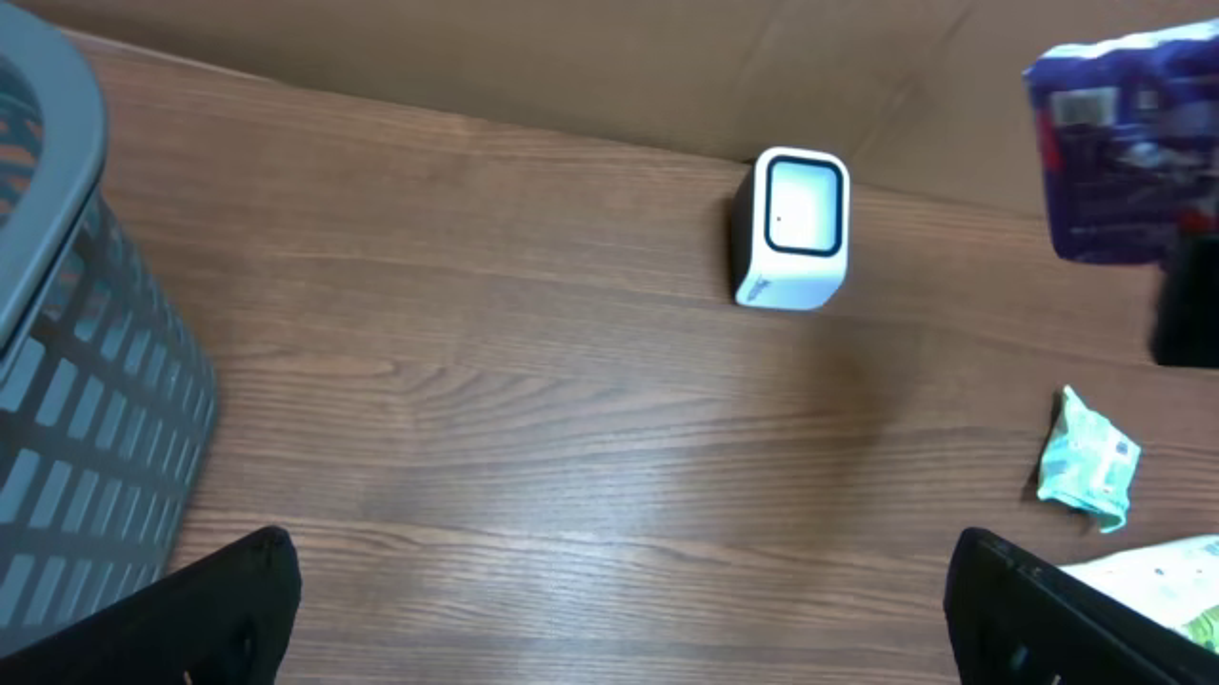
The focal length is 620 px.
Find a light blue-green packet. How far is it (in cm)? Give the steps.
Position in the image: (1090, 457)
Edge pixels: (1047, 447), (1134, 474)
Span in pixels = sqrt((1134 - 1047)^2 + (474 - 447)^2) = 91 px
True span: about 8.2 cm
Depth = focal length * true span / span in pixels = 620 * 8.2 / 91 = 55.9 cm
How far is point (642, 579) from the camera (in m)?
0.47
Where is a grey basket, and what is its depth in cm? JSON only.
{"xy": [107, 377], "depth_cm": 28.5}
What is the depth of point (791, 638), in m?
0.47
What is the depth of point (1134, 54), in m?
0.30
